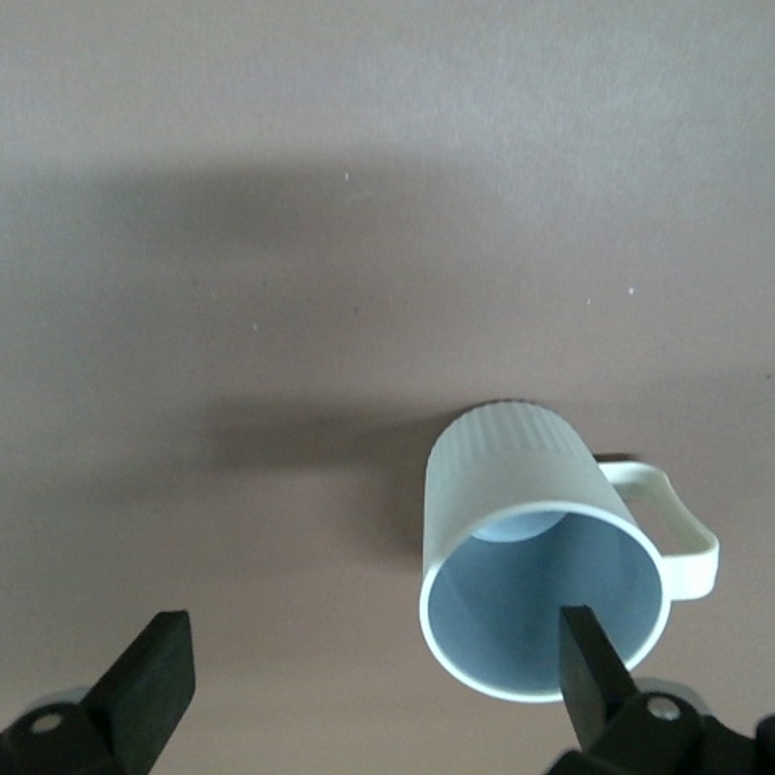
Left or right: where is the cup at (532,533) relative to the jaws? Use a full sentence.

To reach the cup at (532,533), the hand has to go right.

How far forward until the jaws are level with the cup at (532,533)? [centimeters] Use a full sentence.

In the pointing direction, the distance still to close between the jaws and the cup at (532,533) is 13.3 cm.

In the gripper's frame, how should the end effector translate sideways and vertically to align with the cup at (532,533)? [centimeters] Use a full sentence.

To center the cup at (532,533) on the tool axis, the gripper moves 6.6 cm to the right and 2.4 cm down.

